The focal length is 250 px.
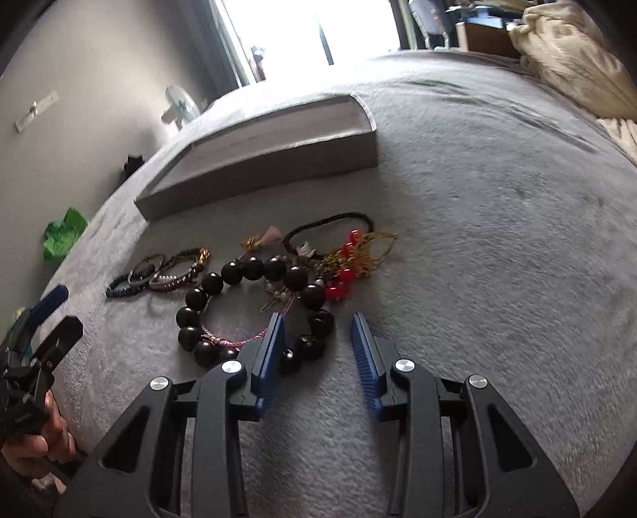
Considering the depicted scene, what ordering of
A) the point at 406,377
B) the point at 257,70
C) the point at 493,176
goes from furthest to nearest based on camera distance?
the point at 257,70 → the point at 493,176 → the point at 406,377

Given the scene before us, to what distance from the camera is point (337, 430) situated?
0.09 meters

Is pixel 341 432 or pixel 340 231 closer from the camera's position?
pixel 341 432

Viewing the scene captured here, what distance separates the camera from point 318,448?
0.266 ft

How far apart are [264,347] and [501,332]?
110 mm

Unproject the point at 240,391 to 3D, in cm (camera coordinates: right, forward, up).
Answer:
(-2.4, 6.7, -4.1)

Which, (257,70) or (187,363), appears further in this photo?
(257,70)

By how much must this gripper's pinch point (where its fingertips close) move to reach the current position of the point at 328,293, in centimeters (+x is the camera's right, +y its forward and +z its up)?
(0.6, 0.4, 1.9)

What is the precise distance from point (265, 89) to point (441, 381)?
38.46 inches

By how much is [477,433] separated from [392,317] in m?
0.08

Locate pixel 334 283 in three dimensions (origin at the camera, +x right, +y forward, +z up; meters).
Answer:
(0.011, 0.139, -0.013)

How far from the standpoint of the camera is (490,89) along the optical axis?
349 millimetres

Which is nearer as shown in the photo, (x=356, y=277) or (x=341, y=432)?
(x=341, y=432)

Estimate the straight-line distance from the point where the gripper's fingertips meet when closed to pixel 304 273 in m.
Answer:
0.03

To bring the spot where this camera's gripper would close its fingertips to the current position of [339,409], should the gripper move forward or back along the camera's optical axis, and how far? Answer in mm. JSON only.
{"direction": "back", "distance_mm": 36}

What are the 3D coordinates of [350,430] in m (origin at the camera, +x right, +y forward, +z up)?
(0.015, 0.085, -0.071)

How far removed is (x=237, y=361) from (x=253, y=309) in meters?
0.07

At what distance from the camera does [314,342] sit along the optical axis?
0.11 meters

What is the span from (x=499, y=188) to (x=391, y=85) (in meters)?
0.40

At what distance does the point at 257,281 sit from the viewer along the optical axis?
6.07 inches

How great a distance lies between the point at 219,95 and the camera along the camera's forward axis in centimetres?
203.4

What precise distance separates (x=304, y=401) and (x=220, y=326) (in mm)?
68

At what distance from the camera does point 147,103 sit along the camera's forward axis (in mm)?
1264

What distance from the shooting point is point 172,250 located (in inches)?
8.16

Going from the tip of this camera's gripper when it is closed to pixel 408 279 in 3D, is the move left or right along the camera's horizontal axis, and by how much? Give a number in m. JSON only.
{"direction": "right", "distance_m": 0.050}

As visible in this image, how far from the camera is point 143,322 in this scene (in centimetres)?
14.5

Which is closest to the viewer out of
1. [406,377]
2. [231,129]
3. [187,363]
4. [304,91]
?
[406,377]
